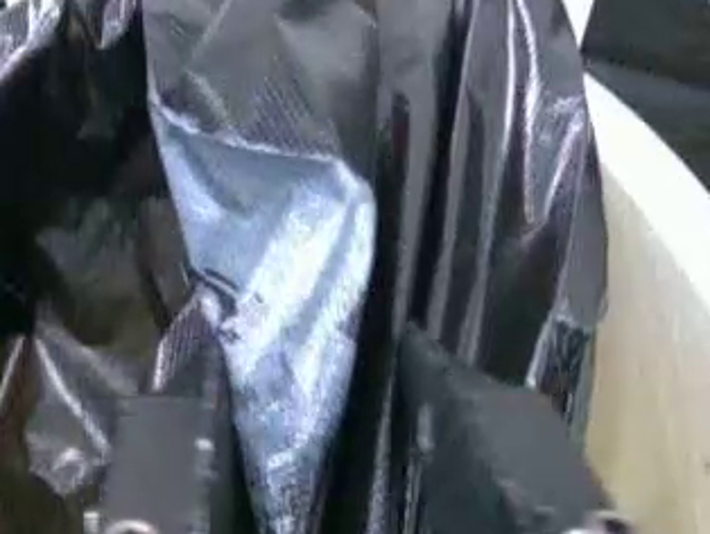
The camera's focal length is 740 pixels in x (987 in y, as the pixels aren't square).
[request] I want to know how far point x=272, y=333 is from the camera. Tell me briefly.
[reply] Somewhere near 0.118 metres.
[request] Give an estimate of the distance between point x=491, y=179 and point x=272, y=333. Tell me briefly.
[reply] They're about 0.054 metres apart.
[request] How much further away from here is point x=75, y=154 than point x=555, y=21? Tell me briefly.
[reply] Around 0.048 metres, I think.
[request] At what distance from the camera does point x=224, y=293 appear? Tell me briefly.
[reply] Close to 0.119 metres.
[request] In this picture, how far from the camera is point x=491, y=179? Tell me briefly.
[reply] 0.149 metres.
[request] What distance separates point x=292, y=317 from the camera? Tell me briefly.
[reply] Somewhere near 0.118 metres.
[request] Depth estimate for point x=324, y=1, please. Tell me briefly.
[reply] It's about 0.131 metres away.
